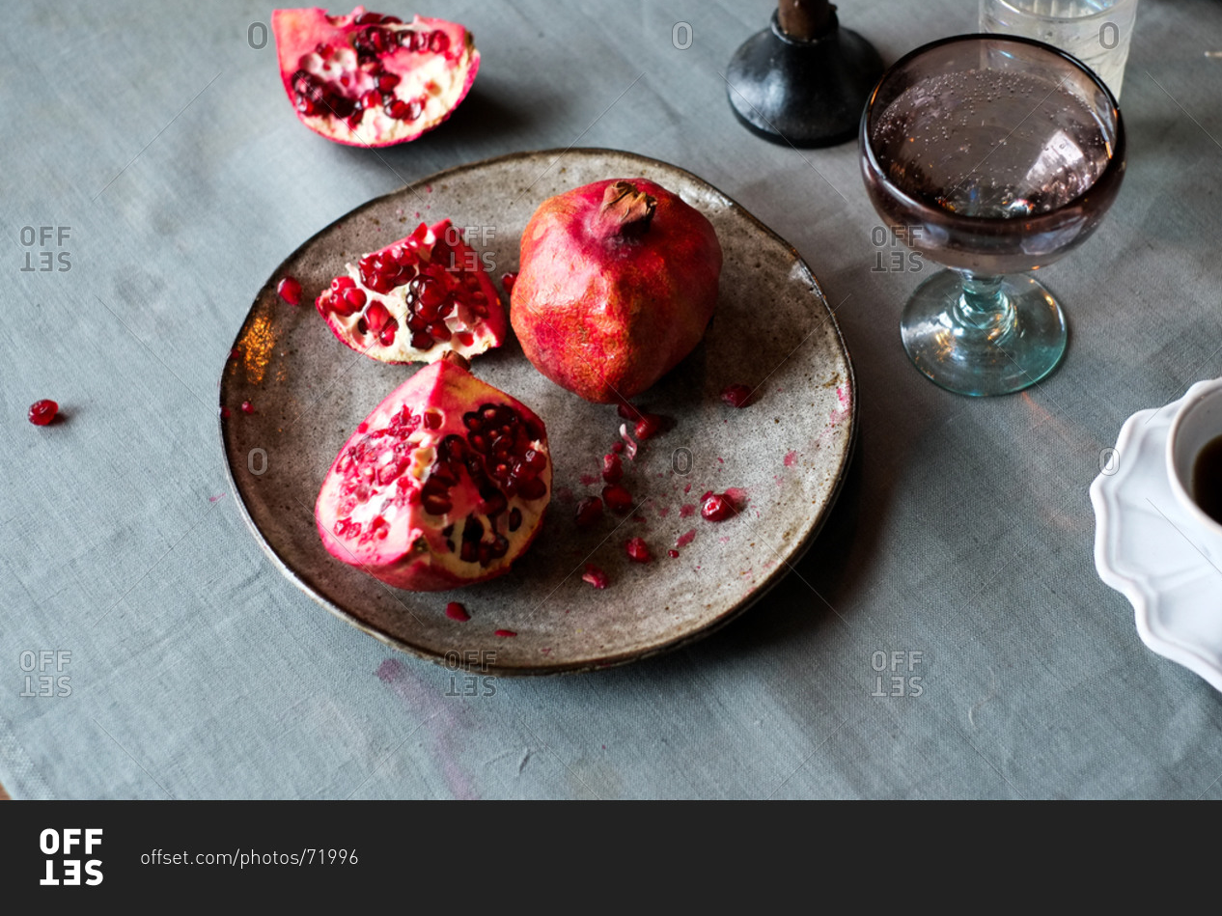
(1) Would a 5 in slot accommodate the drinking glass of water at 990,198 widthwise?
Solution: Yes
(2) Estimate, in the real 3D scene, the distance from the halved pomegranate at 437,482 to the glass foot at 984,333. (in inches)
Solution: 10.0 in
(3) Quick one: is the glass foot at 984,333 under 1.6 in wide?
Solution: No
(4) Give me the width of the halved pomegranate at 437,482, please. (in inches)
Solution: 3.7 in
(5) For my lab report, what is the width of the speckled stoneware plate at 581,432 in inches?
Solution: 10.4 in
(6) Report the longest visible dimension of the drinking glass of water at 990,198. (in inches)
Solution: 5.8 in
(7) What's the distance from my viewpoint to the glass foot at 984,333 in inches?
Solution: 32.0 in
